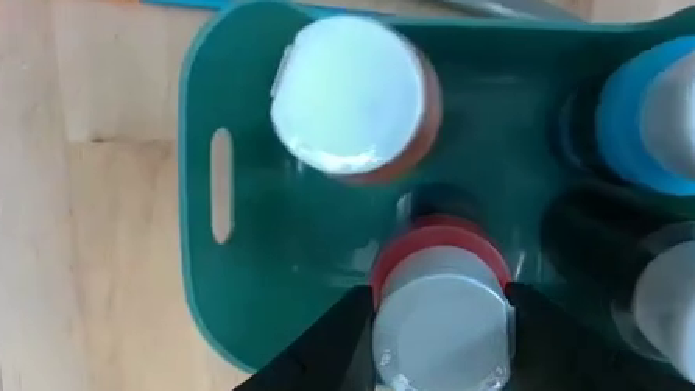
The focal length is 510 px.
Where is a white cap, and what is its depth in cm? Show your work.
Location: (348, 106)
Edges: (322, 169), (377, 22)
Span in the image = √((377 − 322)² + (169 − 22)²) = 157 px
Real span ≈ 2.7 cm
Depth = focal length × real span ÷ span in the image = 510 × 2.7 ÷ 157 = 8.8 cm
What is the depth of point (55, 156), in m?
0.20
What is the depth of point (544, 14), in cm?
17.6
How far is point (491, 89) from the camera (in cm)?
17.9
